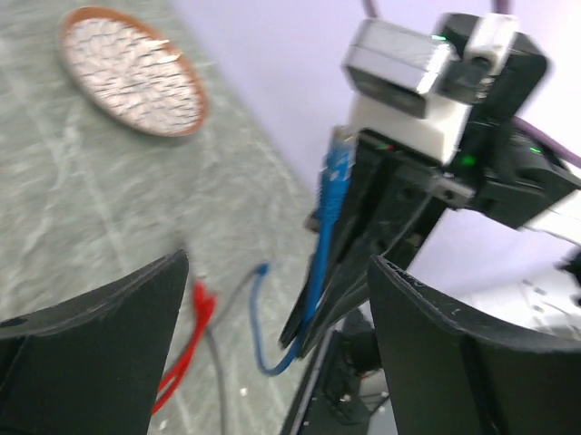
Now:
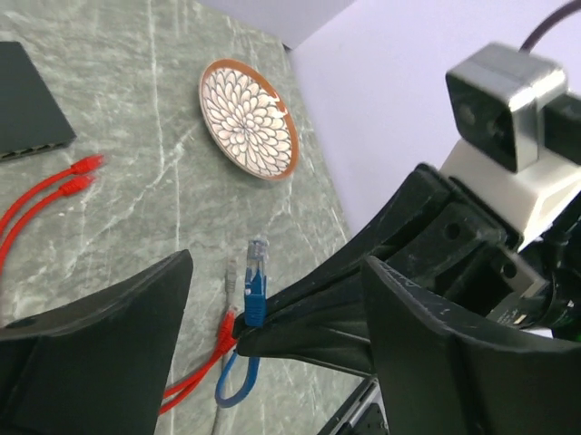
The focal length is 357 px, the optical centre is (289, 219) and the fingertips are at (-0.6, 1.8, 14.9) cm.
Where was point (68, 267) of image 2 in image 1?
[2, 310]
